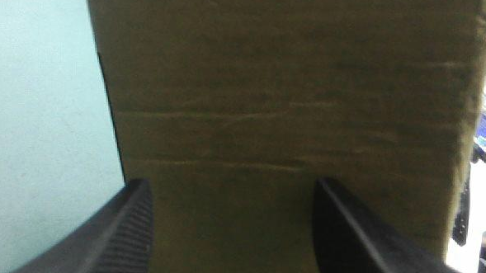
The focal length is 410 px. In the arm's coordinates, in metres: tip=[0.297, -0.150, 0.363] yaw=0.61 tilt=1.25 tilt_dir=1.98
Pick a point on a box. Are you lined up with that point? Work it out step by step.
Box: at (285, 48)
Going straight down, the gripper lands at: (171, 271)
Gap right in the image ≈ -0.009 m (measured parallel to the ground, though from here the point appears right of the landing spot)
Gap up in the image ≈ 0.024 m
Image right, in the arm's axes = (cos(yaw), sin(yaw)) = (cos(0.61), sin(0.61)) = (0.820, 0.573)
Image up, in the arm's axes = (-sin(yaw), cos(yaw)) = (-0.573, 0.820)
Move = gap right × image right + gap up × image up = -0.009 × (0.820, 0.573) + 0.024 × (-0.573, 0.820) = (-0.021, 0.015) m
Goal = tip + move = (0.297, -0.150) + (-0.021, 0.015) = (0.276, -0.135) m
Length of the move = √((-0.021)² + 0.015²) = 0.026 m
Lined up (within 0.02 m)? 0.026 ≥ 0.02, so no
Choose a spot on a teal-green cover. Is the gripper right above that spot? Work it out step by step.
Teal-green cover: at (30, 129)
Going straight down, the gripper lands at: (171, 271)
Gap right in the image ≈ -0.075 m
Gap up in the image ≈ 0.247 m
Image right, in the arm's axes = (cos(yaw), sin(yaw)) = (cos(0.61), sin(0.61)) = (0.820, 0.573)
Image up, in the arm's axes = (-sin(yaw), cos(yaw)) = (-0.573, 0.820)
Move = gap right × image right + gap up × image up = -0.075 × (0.820, 0.573) + 0.247 × (-0.573, 0.820) = (-0.203, 0.160) m
Goal = tip + move = (0.297, -0.150) + (-0.203, 0.160) = (0.094, 0.010) m
Length of the move = √((-0.203)² + 0.160²) = 0.258 m
Lined up (within 0.02 m)? 0.258 ≥ 0.02, so no
